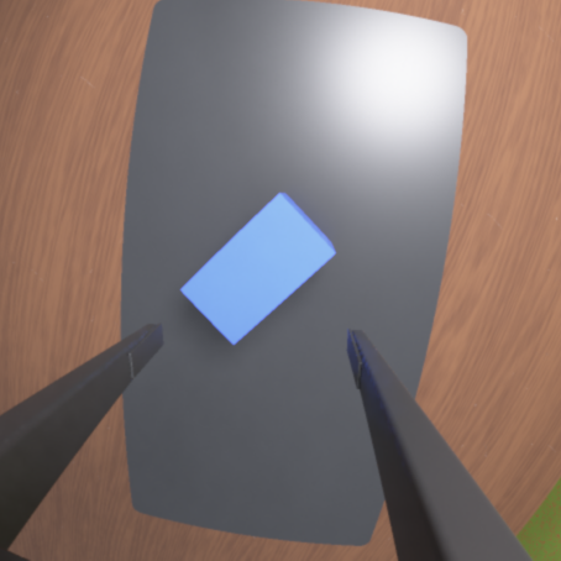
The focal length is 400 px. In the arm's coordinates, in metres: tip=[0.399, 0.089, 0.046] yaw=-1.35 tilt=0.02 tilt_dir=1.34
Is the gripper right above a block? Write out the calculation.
Block: pixel (258, 268)
Going straight down, the gripper lands at: (279, 270)
Error right in the picture ≈ -0.012 m
Error up in the picture ≈ 0.002 m
Picture right, in the arm's axes = (cos(yaw), sin(yaw)) = (cos(-1.35), sin(-1.35)) = (0.219, -0.976)
Picture up, in the arm's axes = (-sin(yaw), cos(yaw)) = (0.976, 0.219)
Move = error right × picture right + error up × picture up = -0.012 × (0.219, -0.976) + 0.002 × (0.976, 0.219) = (-0.001, 0.012) m
New position = tip + move = (0.399, 0.089) + (-0.001, 0.012) = (0.398, 0.101) m
Distance to move = √((-0.001)² + 0.012²) = 0.012 m
Lined up (within 0.02 m)? 0.012 < 0.02, so yes
